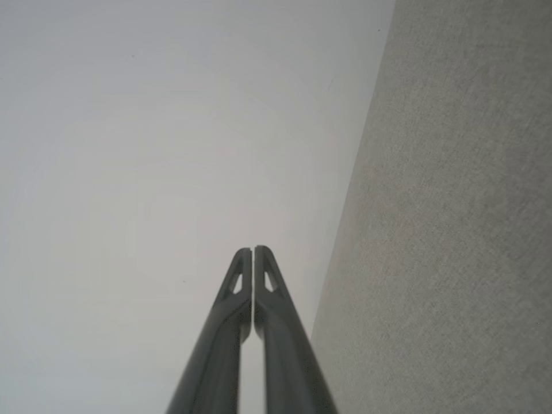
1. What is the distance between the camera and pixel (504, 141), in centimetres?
16.4 cm
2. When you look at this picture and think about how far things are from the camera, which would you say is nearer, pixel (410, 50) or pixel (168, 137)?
pixel (410, 50)
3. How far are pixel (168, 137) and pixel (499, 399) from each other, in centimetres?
54.2 cm
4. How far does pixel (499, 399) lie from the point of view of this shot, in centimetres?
16.5 cm
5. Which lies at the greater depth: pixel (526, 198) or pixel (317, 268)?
pixel (317, 268)
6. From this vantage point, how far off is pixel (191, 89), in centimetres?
48.8 cm
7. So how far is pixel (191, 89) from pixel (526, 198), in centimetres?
48.0 cm
